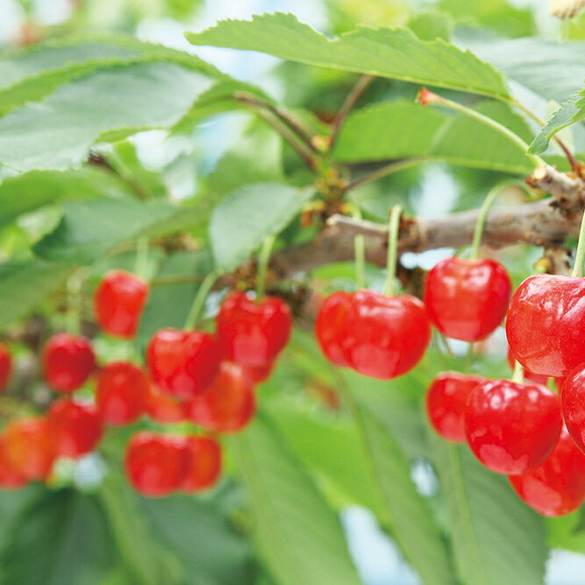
Q1. Estimate how far from the lens the leaf located at <360, 53> is. Reply in plain English.
A1. Around 11.8 in.

